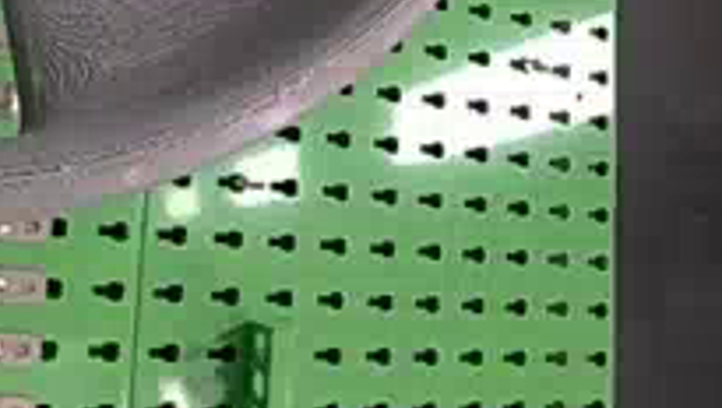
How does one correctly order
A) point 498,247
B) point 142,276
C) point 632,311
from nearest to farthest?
1. point 142,276
2. point 498,247
3. point 632,311

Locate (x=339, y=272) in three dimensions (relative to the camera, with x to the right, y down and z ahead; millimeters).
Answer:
(-21, 62, 698)

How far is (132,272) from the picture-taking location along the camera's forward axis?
0.622 meters

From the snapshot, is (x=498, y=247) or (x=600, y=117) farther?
(x=600, y=117)

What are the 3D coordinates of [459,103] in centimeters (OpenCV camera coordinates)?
(9.6, -10.0, 76.4)

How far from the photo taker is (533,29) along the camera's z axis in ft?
2.646

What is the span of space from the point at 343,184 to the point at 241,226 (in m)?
0.108

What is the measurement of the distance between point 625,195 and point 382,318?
1.237 ft

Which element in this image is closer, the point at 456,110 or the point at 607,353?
the point at 456,110

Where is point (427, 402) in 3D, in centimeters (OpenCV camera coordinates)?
(6.1, 18.7, 72.9)

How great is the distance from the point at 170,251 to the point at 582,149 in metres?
0.444

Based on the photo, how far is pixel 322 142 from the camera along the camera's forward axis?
0.700m

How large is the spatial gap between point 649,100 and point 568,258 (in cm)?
26.6

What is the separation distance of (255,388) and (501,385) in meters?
0.264

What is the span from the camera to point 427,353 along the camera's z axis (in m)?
0.749

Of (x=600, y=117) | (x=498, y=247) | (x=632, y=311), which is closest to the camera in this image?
(x=498, y=247)

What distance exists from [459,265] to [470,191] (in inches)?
2.89

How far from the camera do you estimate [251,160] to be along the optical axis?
2.208 ft

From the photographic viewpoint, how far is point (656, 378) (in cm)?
92.8

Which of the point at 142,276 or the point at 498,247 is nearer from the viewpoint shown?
the point at 142,276

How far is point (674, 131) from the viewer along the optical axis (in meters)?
0.960

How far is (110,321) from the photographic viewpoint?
24.12 inches

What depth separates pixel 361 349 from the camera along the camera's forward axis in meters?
0.701
